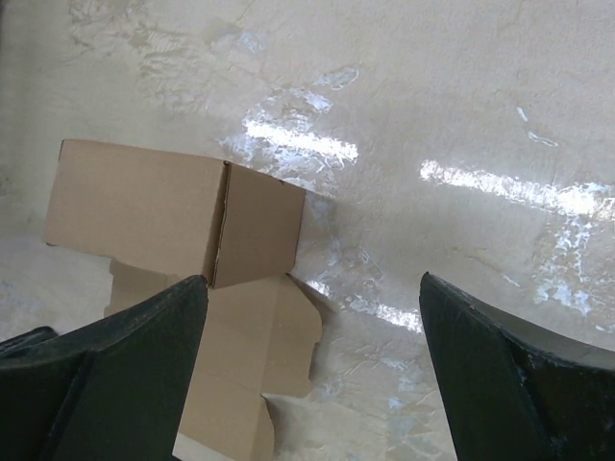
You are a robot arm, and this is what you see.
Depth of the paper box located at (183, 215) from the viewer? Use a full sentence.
The distance between the lens and the paper box located at (183, 215) is 17.8 cm.
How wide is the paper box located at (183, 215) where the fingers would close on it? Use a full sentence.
The paper box located at (183, 215) is approximately 5.8 cm in width.
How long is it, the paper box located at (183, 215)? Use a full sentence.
Based on the photo, the length of the paper box located at (183, 215) is estimated at 14.5 cm.
